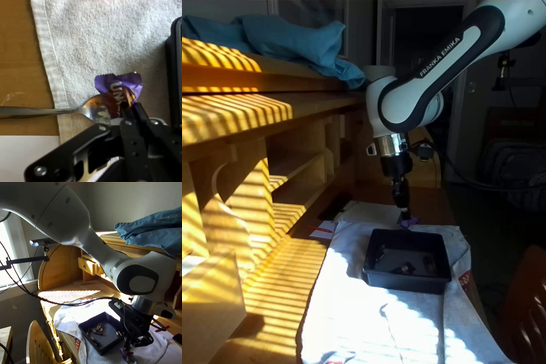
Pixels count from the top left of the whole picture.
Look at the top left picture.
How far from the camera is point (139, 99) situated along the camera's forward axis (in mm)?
227

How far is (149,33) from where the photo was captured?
0.727ft

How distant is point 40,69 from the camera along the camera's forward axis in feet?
0.73

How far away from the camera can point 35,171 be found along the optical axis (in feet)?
0.28

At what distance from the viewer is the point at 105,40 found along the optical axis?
0.726ft

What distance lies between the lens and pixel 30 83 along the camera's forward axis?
22.4 centimetres

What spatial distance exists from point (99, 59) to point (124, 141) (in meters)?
0.14

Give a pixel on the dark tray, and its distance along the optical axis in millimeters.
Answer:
(175,75), 183 millimeters

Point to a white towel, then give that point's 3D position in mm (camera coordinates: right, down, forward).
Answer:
[97,37], at (8, -63, 220)

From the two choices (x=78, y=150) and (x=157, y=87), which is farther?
(x=157, y=87)

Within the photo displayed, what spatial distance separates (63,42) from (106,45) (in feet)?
0.17

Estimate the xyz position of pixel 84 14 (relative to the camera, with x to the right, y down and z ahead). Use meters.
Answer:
(-0.008, -0.089, 0.215)

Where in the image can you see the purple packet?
[112,88]

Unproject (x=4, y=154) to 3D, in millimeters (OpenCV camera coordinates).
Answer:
(-105, 77, 229)

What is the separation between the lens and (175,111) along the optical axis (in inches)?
7.56

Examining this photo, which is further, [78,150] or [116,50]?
[116,50]

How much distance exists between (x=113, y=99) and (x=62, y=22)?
0.370ft

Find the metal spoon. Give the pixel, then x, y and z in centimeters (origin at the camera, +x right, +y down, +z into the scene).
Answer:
(19, 112), at (-8.4, 2.6, 22.2)

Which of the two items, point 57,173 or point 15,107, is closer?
point 57,173

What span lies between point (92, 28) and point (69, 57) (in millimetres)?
44

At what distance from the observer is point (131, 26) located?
220 mm
